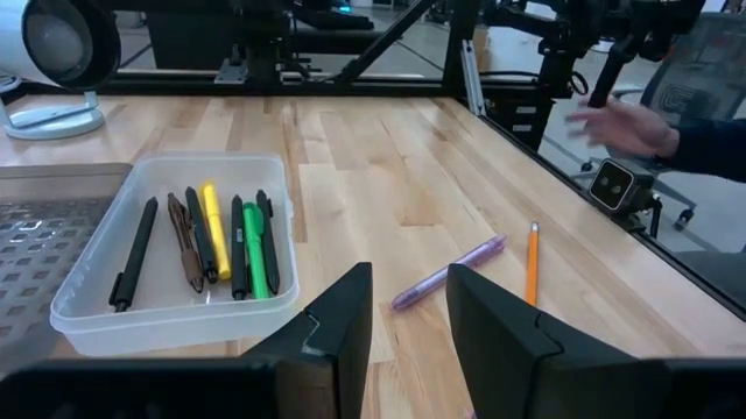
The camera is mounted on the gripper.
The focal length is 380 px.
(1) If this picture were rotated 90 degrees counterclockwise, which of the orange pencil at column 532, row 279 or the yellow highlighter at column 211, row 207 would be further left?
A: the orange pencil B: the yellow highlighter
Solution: B: the yellow highlighter
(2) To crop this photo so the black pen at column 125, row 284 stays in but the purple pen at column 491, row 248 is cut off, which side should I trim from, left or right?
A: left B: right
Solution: B: right
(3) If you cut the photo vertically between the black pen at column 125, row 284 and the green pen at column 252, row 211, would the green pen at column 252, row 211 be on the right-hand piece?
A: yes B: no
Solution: A: yes
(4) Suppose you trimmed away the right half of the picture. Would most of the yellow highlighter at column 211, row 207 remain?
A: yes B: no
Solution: A: yes
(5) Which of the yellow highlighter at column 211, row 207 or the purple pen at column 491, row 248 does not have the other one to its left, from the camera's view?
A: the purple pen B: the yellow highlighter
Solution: B: the yellow highlighter
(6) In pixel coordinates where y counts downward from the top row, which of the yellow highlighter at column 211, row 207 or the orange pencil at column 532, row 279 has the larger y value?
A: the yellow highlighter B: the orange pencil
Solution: B: the orange pencil
